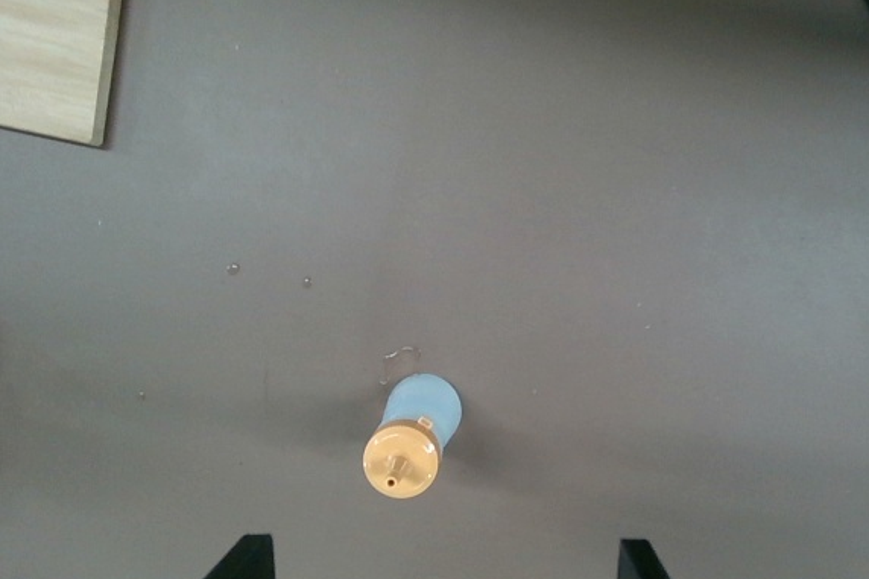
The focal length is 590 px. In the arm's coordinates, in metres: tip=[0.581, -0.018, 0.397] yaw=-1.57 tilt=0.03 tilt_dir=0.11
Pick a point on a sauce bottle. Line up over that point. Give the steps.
Sauce bottle: pixel (407, 449)
Where the gripper would land: (476, 361)
Error right in the picture ≈ -0.045 m
Error up in the picture ≈ -0.039 m
Picture right, in the arm's axes = (cos(yaw), sin(yaw)) = (cos(-1.57), sin(-1.57)) = (0.001, -1.000)
Picture up, in the arm's axes = (-sin(yaw), cos(yaw)) = (1.000, 0.001)
Move = error right × picture right + error up × picture up = -0.045 × (0.001, -1.000) + (-0.039) × (1.000, 0.001) = (-0.039, 0.045) m
New position = tip + move = (0.581, -0.018) + (-0.039, 0.045) = (0.542, 0.027) m
Length of the move = √((-0.039)² + 0.045²) = 0.060 m
Lined up to begin with (within 0.02 m)? 0.060 ≥ 0.02, so no
